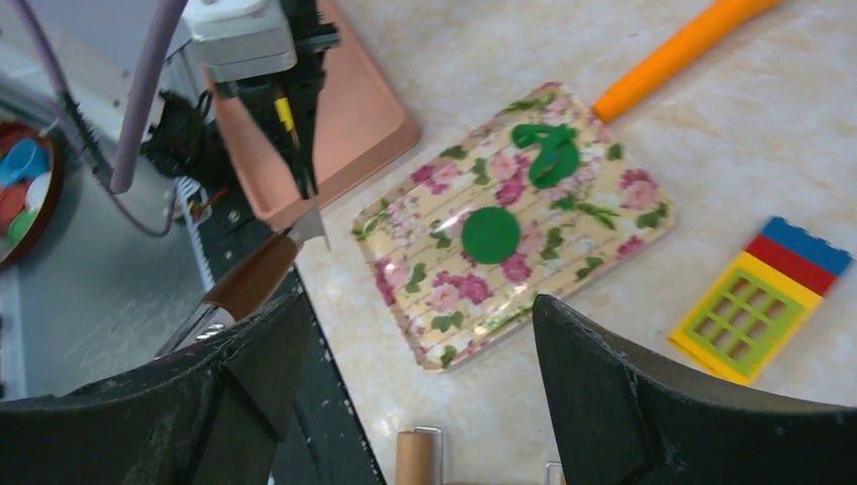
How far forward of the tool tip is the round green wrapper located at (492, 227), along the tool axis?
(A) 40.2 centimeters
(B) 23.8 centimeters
B

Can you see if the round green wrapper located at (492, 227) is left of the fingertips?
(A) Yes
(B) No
B

